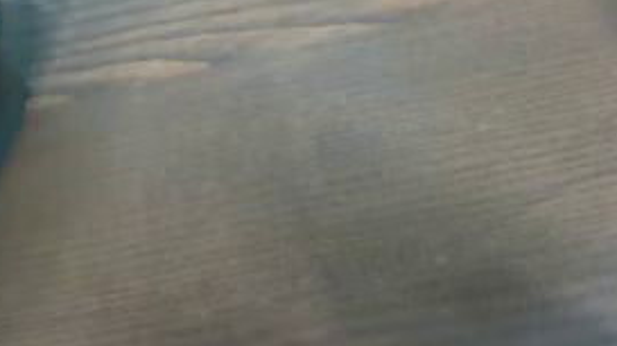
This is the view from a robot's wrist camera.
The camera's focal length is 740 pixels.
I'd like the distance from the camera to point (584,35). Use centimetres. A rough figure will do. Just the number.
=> 27
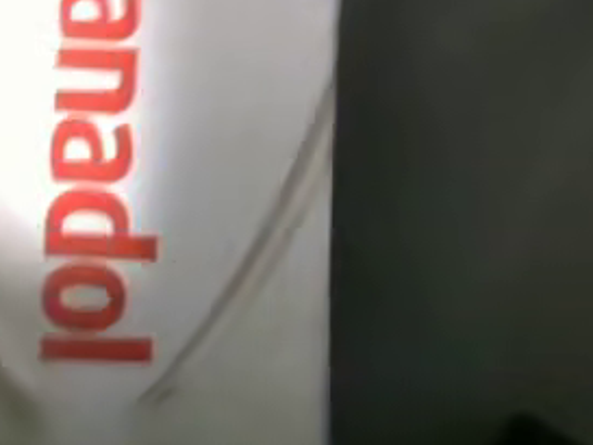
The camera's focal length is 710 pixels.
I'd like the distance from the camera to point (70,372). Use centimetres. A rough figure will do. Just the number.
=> 7
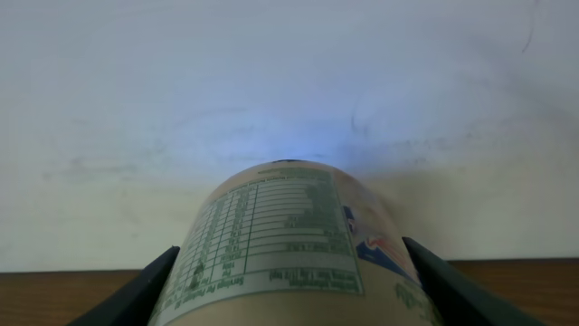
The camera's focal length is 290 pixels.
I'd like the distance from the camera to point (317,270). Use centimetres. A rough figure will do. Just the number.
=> 6
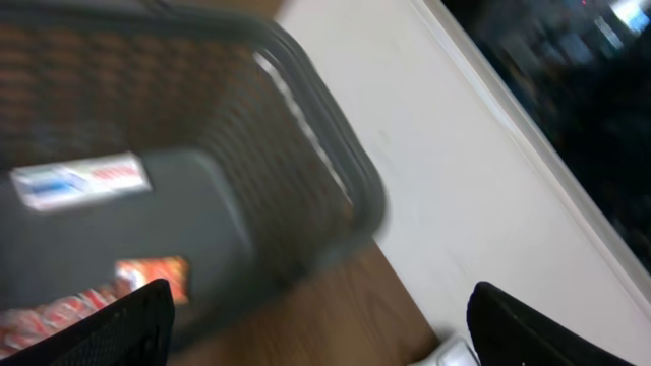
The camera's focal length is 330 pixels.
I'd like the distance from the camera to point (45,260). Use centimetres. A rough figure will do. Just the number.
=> 37
